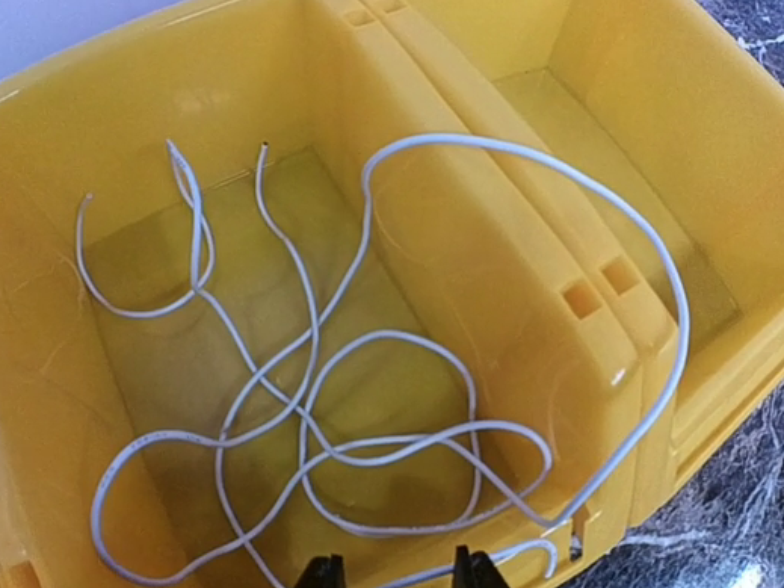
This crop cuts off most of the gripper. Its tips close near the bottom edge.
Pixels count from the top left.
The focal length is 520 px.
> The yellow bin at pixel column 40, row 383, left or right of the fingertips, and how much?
Left by 8.1 cm
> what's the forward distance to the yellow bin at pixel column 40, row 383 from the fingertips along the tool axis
1.9 cm
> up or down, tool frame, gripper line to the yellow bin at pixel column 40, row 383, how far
Up by 3.0 cm
